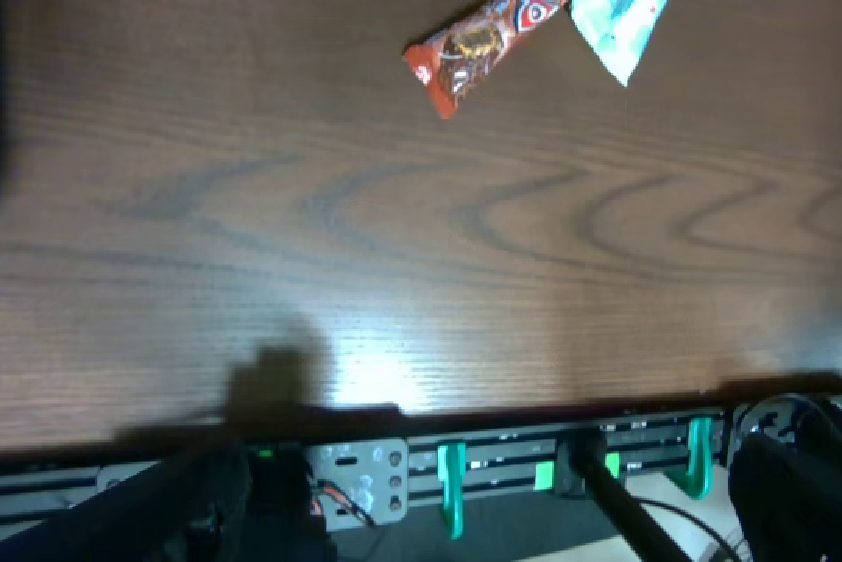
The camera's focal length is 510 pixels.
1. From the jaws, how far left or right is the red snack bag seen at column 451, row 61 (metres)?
0.026 metres left
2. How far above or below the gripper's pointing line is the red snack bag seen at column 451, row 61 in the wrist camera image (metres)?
0.055 metres up
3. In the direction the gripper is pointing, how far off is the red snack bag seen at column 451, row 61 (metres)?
0.310 metres
